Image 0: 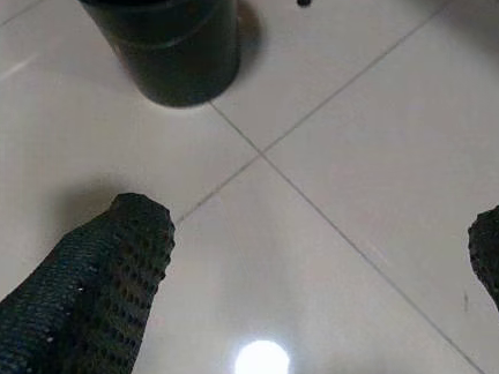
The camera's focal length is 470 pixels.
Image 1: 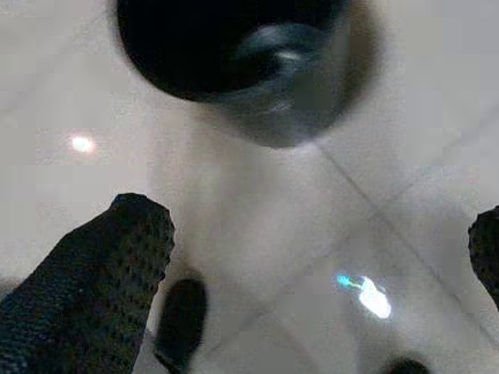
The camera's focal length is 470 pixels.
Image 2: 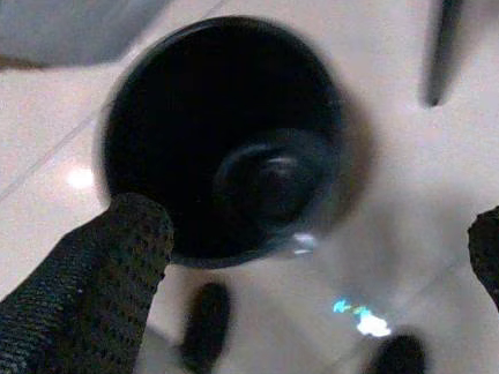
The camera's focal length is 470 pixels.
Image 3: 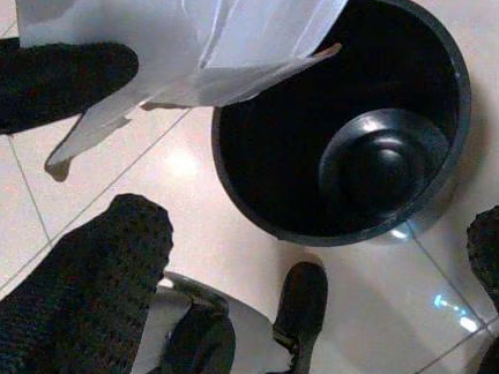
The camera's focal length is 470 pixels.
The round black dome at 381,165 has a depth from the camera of 64.0 centimeters.
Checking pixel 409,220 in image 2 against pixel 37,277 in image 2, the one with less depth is pixel 37,277 in image 2.
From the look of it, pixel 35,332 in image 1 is 6.5 centimeters from the camera.
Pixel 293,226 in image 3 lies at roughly 46.2 centimeters from the camera.
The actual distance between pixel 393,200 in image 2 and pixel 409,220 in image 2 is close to 3.4 centimeters.
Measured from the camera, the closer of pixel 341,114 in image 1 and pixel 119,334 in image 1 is pixel 119,334 in image 1.
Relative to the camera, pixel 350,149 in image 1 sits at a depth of 62.6 centimeters.
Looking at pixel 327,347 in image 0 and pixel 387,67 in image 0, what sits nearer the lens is pixel 327,347 in image 0.
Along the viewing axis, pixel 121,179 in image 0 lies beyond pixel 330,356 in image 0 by 14.1 centimeters.
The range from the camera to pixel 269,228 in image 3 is 43.6 centimeters.
